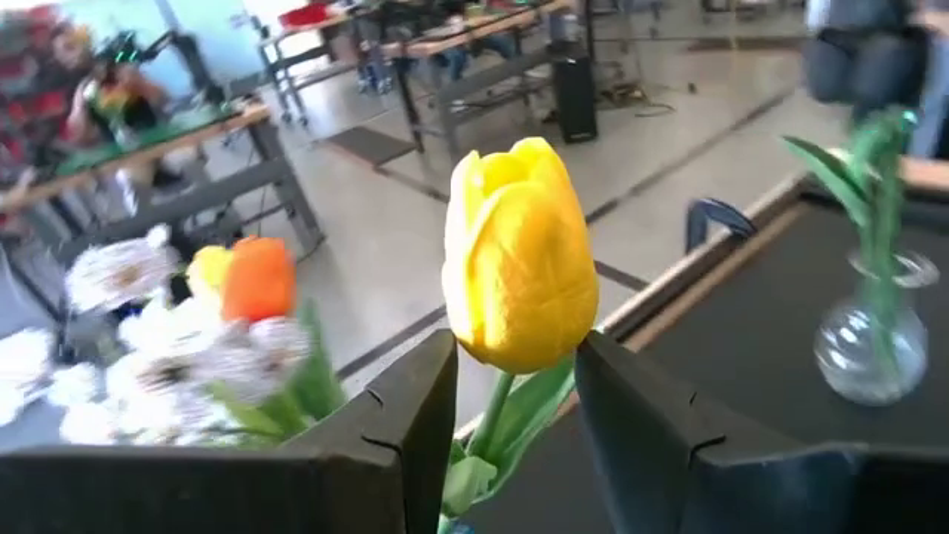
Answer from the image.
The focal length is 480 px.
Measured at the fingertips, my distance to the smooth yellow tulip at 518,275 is 1in.
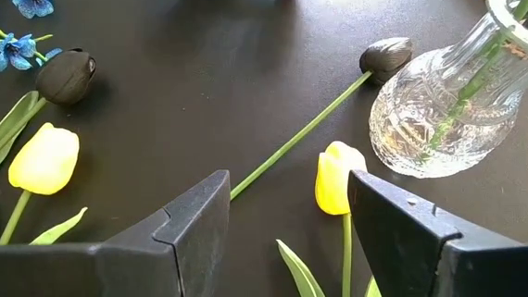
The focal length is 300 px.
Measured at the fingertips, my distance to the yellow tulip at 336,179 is 4in.
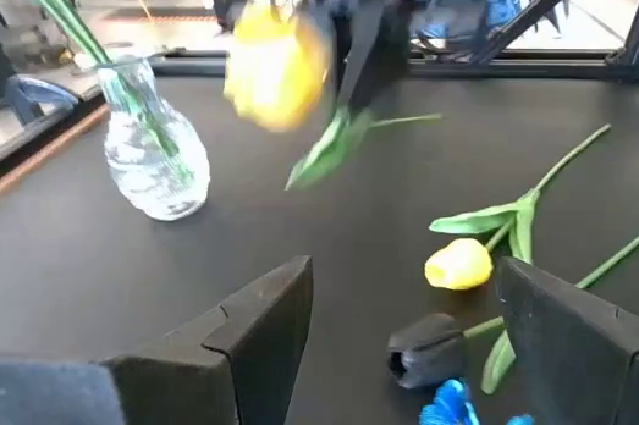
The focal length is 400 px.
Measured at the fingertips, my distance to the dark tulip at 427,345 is 4in.
